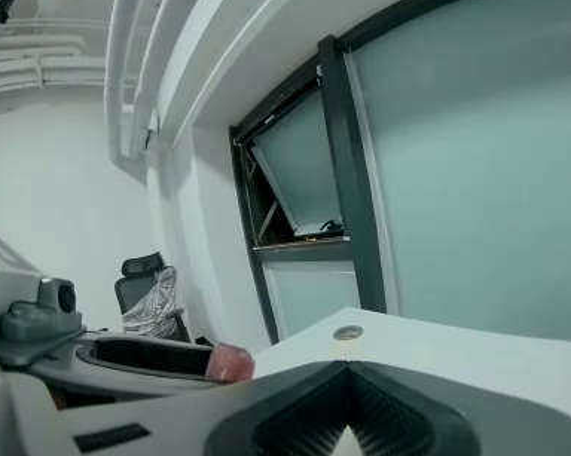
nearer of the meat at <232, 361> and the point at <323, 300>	The meat at <232, 361>
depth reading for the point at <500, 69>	40 cm
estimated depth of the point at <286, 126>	127 cm
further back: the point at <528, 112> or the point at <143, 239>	The point at <143, 239>
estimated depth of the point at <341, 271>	102 cm
